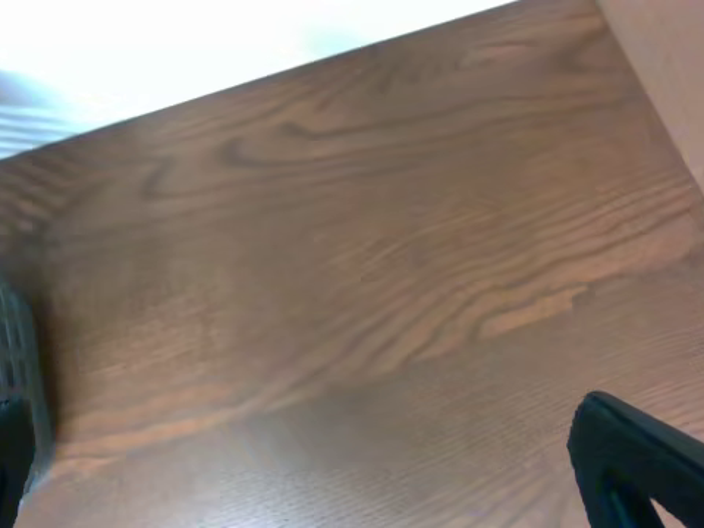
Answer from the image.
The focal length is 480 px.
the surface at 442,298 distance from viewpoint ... 49.2cm
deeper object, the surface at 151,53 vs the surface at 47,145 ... The surface at 47,145
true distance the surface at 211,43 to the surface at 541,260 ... 40.0cm
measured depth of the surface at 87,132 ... 52.0cm
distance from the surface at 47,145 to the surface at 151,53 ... 18.3cm
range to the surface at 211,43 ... 46.3cm
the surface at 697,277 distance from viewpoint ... 50.6cm
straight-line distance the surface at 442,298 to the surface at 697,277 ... 25.6cm
